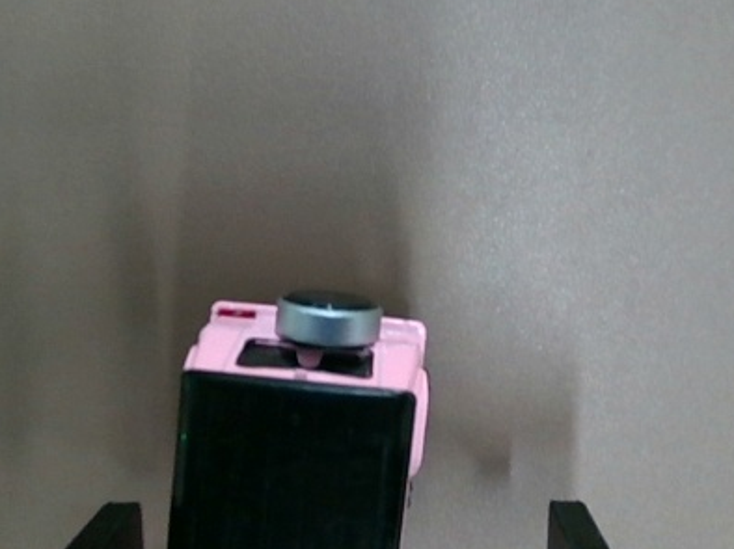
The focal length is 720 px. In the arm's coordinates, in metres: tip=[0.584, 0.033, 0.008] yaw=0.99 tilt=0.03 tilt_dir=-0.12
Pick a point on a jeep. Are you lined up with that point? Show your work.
Jeep: pixel (291, 508)
Spot straight below the gripper: (346, 519)
Offset right in the picture: about -0.007 m
Offset up in the picture: about 0.022 m
Picture right, in the arm's axes = (cos(yaw), sin(yaw)) = (cos(0.99), sin(0.99)) = (0.549, 0.836)
Picture up, in the arm's axes = (-sin(yaw), cos(yaw)) = (-0.836, 0.549)
Move = offset right * picture right + offset up * picture up = -0.007 * (0.549, 0.836) + 0.022 * (-0.836, 0.549) = (-0.022, 0.006) m
New position = tip + move = (0.584, 0.033) + (-0.022, 0.006) = (0.562, 0.039) m
Distance to move = sqrt((-0.022)^2 + 0.006^2) = 0.023 m
Lined up (within 0.02 m)? 0.023 >= 0.02, so no
